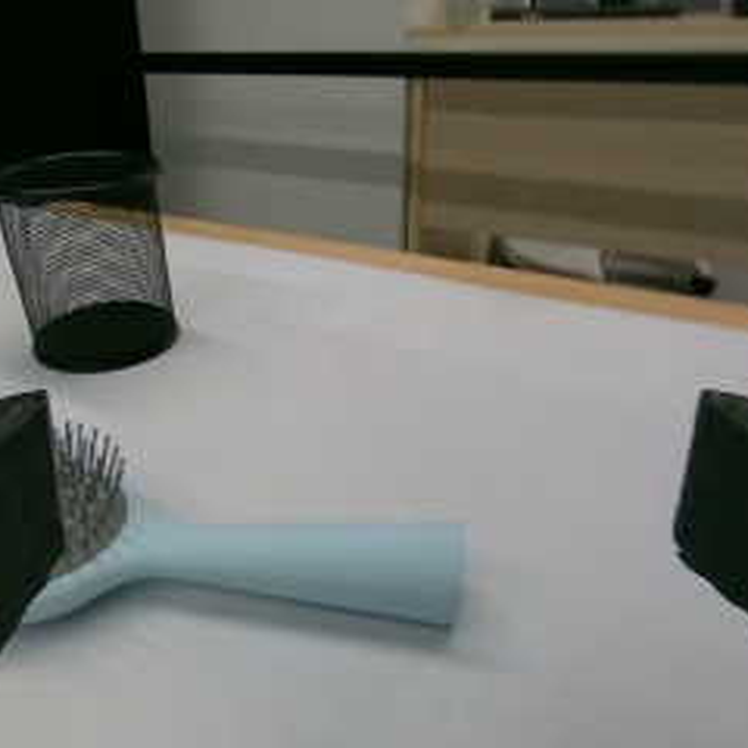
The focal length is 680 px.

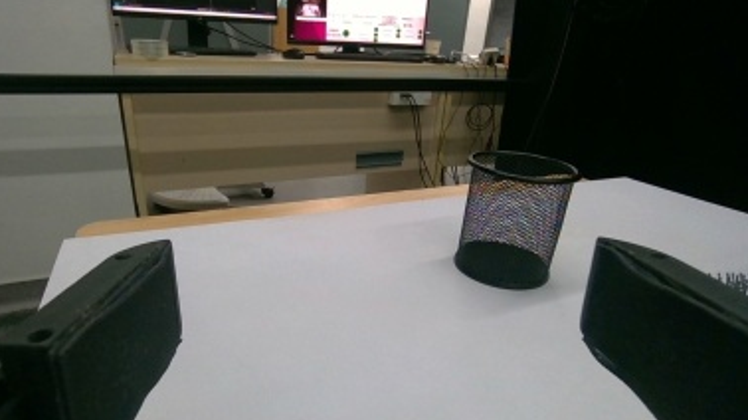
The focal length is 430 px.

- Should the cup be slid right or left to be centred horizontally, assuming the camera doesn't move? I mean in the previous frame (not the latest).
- Right.
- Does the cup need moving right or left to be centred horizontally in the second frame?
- Left.
